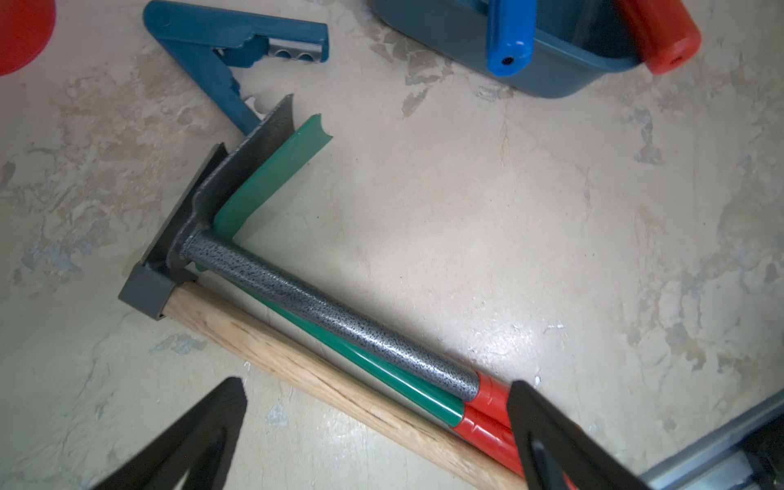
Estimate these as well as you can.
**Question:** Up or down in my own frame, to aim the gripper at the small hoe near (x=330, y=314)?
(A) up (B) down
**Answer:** B

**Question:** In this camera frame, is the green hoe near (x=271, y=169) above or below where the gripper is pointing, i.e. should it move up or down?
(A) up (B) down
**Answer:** A

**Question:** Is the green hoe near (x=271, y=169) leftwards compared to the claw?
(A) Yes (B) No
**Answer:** A

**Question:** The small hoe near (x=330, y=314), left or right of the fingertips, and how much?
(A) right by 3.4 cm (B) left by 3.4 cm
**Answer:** B

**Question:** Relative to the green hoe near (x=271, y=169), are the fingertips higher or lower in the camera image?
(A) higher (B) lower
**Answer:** B

